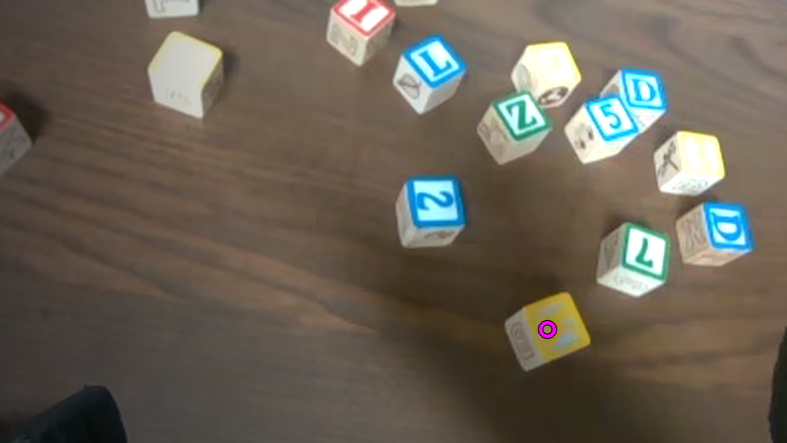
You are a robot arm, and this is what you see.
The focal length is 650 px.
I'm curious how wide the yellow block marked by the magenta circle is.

42 millimetres

